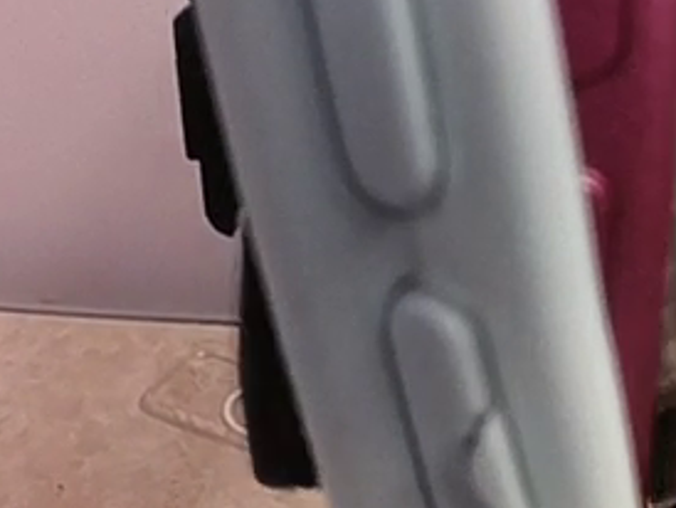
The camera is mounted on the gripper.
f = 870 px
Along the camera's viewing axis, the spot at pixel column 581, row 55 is 1.9 inches out.
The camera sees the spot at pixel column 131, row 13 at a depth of 24.5 inches.
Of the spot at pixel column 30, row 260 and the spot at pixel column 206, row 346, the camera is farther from the spot at pixel column 30, row 260.
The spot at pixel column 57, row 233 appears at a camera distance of 28.6 inches.
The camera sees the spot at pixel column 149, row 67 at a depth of 25.2 inches.
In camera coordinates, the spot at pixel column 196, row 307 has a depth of 29.2 inches.
